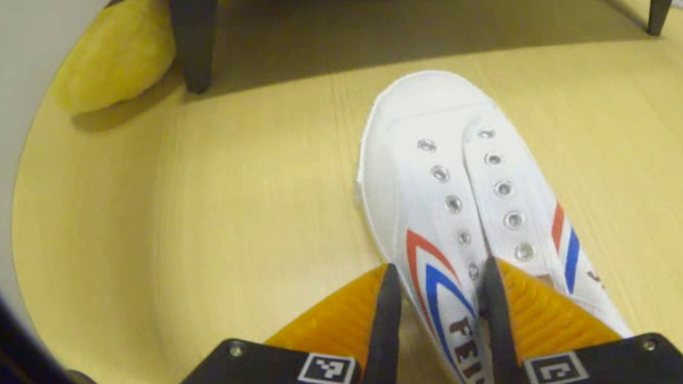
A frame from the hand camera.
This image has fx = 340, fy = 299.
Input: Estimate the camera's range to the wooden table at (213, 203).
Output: 0.183 m
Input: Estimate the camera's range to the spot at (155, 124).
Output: 0.216 m
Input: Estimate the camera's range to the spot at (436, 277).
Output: 0.127 m
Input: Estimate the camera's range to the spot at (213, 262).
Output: 0.170 m
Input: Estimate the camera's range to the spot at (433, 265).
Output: 0.129 m
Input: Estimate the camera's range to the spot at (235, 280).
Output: 0.165 m
